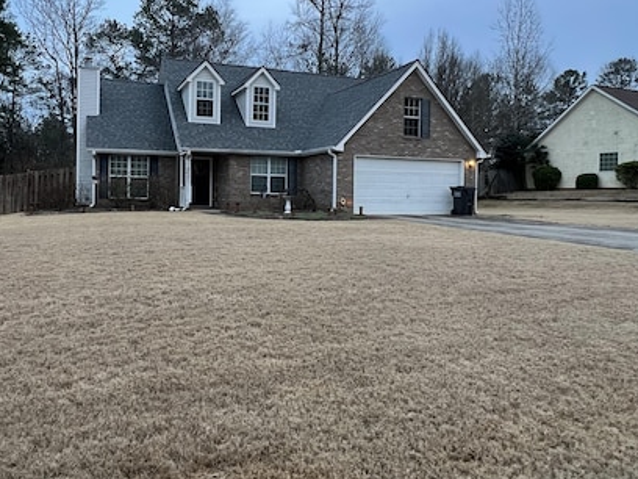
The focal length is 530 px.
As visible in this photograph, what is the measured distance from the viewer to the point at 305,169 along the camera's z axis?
20839 mm

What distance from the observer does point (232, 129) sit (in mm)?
20381

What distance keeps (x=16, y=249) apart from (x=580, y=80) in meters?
56.9

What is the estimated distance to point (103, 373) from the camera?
364cm

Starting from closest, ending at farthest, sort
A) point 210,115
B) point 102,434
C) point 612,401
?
point 102,434, point 612,401, point 210,115

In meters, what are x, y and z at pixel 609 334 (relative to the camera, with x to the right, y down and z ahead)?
(2.43, 0.78, 4.88)

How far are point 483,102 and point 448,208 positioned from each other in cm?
1623

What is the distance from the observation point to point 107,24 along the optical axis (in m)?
31.1

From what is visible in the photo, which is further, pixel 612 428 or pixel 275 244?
pixel 275 244

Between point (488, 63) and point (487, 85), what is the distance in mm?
3443

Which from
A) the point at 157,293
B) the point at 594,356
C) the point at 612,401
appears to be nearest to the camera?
the point at 612,401

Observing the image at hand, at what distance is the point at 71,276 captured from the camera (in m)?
6.15

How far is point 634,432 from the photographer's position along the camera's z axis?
10.7 ft

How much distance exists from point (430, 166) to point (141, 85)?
12652mm

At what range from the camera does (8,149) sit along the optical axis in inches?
1199

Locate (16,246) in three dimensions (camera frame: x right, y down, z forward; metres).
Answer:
(-4.92, 0.12, 8.14)

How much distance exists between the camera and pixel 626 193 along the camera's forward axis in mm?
28370

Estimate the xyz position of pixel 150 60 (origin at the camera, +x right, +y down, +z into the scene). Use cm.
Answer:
(-1069, -1140, 3191)

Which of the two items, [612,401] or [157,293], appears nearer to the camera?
[612,401]

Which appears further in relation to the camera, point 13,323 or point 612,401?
point 13,323

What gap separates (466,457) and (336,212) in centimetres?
1559

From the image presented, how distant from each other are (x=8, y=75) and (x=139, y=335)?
3238 centimetres

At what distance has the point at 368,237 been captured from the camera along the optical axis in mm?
10362
